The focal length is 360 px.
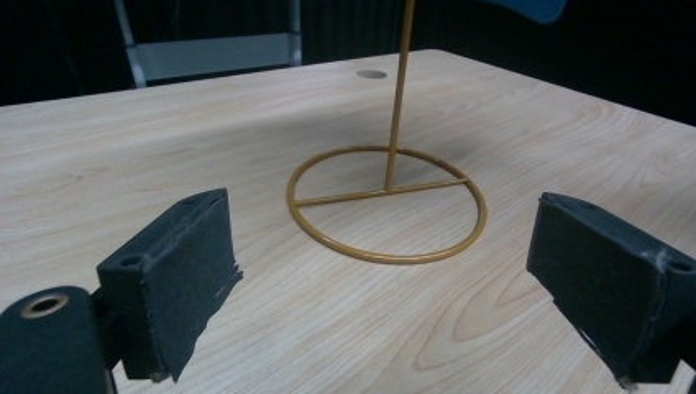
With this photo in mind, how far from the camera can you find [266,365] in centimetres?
17.0

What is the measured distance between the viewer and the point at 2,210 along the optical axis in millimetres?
250

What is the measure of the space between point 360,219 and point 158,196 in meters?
0.157

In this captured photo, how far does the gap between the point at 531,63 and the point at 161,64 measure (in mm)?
1516

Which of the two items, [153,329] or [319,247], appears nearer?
[153,329]

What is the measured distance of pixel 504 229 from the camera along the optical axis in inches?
10.45

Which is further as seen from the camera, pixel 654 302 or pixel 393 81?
pixel 393 81

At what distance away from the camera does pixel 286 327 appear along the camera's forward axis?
187 mm

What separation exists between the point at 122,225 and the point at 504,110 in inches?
17.78

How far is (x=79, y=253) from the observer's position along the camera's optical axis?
0.724 ft

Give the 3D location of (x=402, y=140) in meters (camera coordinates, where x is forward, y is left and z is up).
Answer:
(0.380, -0.058, 0.061)

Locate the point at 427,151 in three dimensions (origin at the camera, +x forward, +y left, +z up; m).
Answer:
(0.362, -0.080, 0.046)

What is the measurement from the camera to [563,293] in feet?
0.277

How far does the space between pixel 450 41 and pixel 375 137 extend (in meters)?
1.408

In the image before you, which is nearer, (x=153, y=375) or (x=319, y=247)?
(x=153, y=375)

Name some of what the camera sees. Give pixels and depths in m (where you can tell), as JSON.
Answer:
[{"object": "stand", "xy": [386, 204], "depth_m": 0.283}, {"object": "cap", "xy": [529, 5]}]

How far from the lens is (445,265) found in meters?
0.231

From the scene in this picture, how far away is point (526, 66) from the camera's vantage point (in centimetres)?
136.3
